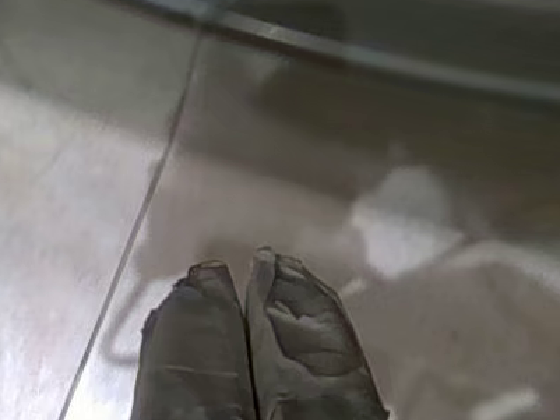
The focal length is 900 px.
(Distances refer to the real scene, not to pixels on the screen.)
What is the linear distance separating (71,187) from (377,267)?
8.29 inches

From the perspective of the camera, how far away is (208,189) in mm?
606

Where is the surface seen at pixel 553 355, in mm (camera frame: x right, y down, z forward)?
(177, 97, 606)

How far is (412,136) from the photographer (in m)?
0.40

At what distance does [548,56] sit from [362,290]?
1.051 ft

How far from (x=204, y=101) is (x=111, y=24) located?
9.4 cm

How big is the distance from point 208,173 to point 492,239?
187 millimetres

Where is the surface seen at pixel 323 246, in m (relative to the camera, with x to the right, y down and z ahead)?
(0.027, 0.026, 0.607)

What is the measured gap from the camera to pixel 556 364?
23.83 inches

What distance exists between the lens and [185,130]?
1.798 feet

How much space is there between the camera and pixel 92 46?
412 mm

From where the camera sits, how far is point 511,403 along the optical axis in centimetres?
60.1

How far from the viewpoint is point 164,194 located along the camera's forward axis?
604 millimetres

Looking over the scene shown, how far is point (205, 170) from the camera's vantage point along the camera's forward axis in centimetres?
60.6

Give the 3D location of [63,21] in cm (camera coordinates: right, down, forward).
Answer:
(-9.2, -7.9, 38.5)

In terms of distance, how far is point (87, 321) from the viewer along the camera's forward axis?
59.1cm
